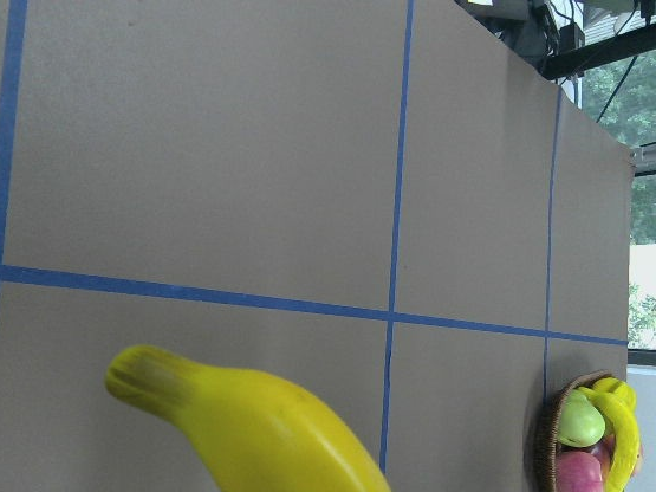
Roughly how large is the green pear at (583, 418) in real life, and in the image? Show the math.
Real span ≈ 6.9 cm
Edges: (574, 446), (589, 401)
Span in the image = √((589 − 574)² + (446 − 401)²) = 47 px
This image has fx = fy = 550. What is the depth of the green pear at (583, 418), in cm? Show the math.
Distance from the camera = focal length × real span / span in the image = 550 × 6.9 / 47 = 80.7 cm
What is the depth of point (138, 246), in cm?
39.1
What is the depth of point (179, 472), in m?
0.411
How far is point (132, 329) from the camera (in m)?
0.388
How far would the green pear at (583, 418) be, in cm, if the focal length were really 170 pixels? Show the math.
Distance from the camera = focal length × real span / span in the image = 170 × 6.9 / 47 = 25.0 cm
